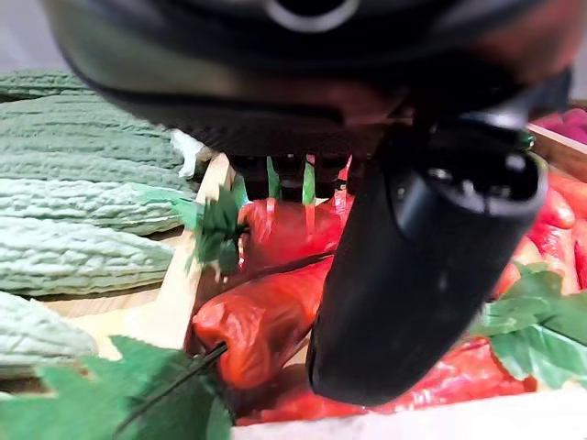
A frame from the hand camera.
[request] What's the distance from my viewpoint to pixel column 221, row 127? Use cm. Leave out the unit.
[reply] 6.4
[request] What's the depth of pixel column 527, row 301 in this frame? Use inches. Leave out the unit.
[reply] 5.0
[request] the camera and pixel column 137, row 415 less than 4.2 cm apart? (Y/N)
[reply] N
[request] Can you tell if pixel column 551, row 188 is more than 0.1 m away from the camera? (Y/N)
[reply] Y
